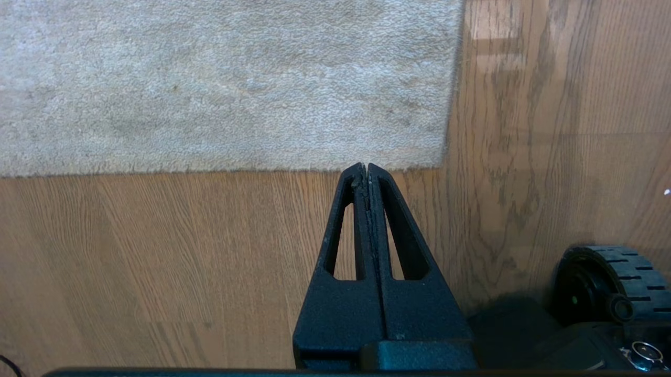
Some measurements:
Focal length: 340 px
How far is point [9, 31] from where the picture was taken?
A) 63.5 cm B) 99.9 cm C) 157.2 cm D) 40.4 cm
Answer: D
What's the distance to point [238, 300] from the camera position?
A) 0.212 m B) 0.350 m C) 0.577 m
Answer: C
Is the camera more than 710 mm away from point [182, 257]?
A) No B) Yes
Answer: A
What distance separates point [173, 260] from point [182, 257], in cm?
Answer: 1.8 cm.
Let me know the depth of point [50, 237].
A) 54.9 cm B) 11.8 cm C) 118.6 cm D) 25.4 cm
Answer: A
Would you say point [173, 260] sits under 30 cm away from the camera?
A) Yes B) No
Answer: B
